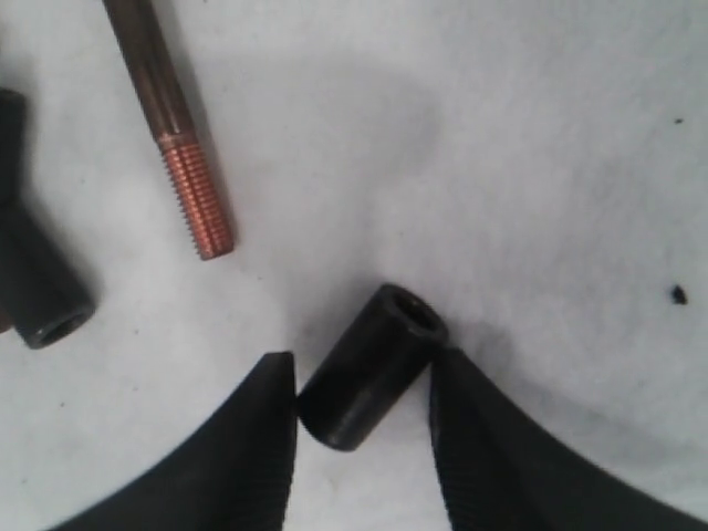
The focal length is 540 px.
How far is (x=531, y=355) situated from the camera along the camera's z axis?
0.12 meters

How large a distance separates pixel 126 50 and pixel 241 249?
5.1 centimetres

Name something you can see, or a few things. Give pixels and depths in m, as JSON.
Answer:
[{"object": "short black sleeve", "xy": [377, 352], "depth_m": 0.112}, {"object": "bolt", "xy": [190, 199], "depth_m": 0.124}]

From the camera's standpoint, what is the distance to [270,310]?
13.5cm

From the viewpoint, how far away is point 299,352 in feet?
0.44

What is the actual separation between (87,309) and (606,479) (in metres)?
0.12

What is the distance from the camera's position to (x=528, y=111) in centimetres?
11.1

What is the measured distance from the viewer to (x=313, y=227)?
12.8 centimetres

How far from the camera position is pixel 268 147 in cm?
12.8

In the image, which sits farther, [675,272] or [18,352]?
[18,352]

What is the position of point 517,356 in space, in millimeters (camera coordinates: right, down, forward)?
(36, 25, 121)

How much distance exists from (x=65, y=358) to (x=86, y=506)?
1.79 inches

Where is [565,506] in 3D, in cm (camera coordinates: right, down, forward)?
(2.4, 3.0, 6.3)

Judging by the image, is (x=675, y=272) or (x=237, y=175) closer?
(x=675, y=272)

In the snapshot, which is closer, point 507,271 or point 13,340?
point 507,271

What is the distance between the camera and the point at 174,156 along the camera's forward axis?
4.82 inches

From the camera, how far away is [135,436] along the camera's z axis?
153mm

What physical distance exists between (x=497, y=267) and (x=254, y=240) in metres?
0.06
